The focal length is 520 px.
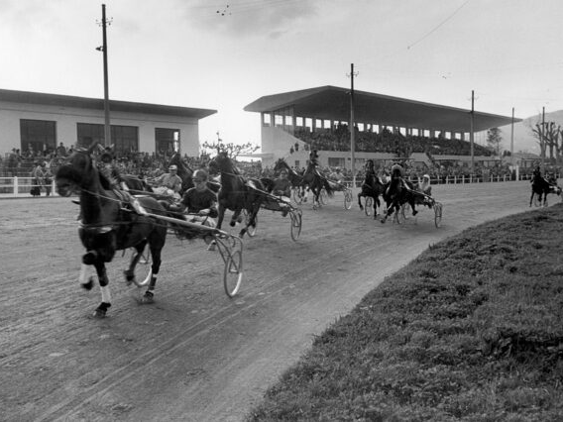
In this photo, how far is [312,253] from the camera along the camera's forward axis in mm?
11133

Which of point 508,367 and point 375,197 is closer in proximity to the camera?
point 508,367

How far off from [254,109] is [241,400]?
174ft

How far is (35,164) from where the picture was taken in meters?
25.8

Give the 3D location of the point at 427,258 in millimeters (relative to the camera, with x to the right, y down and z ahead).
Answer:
(2669, 859, 9570)

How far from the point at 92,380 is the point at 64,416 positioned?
1.94 feet

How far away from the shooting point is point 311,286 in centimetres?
820

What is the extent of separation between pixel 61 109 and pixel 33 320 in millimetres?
31858

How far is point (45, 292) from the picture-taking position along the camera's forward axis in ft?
23.0

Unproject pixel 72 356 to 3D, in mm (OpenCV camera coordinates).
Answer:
(-1989, 1384, 4958)

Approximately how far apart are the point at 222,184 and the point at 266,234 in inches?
98.3

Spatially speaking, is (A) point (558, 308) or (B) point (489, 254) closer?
(A) point (558, 308)

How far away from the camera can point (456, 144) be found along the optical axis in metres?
74.8

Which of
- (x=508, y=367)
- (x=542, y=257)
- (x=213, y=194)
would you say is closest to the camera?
(x=508, y=367)

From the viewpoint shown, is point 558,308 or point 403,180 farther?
point 403,180

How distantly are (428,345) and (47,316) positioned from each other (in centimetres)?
425

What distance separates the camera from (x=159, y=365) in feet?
15.9

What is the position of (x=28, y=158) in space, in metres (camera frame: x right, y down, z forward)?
(-13.29, -2.78, 27.27)

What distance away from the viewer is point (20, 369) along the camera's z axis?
4642 millimetres

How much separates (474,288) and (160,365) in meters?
4.23

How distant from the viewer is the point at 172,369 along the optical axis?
15.7 ft

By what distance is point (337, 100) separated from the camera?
2126 inches

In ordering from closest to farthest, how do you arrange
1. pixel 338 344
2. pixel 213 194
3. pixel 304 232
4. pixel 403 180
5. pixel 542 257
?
pixel 338 344 → pixel 542 257 → pixel 213 194 → pixel 304 232 → pixel 403 180
